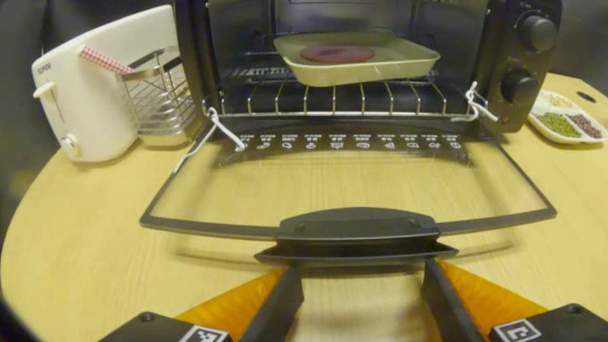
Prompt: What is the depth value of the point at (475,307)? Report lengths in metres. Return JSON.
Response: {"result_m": 0.082}

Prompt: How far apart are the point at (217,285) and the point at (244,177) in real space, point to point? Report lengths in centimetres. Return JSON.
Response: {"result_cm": 11.9}

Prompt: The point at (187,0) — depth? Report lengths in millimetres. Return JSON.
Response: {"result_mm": 172}

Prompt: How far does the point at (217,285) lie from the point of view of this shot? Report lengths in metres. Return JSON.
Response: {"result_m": 0.170}

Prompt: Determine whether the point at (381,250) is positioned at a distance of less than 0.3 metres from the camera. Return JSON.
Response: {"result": true}

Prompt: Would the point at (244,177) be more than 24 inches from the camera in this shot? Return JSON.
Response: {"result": false}

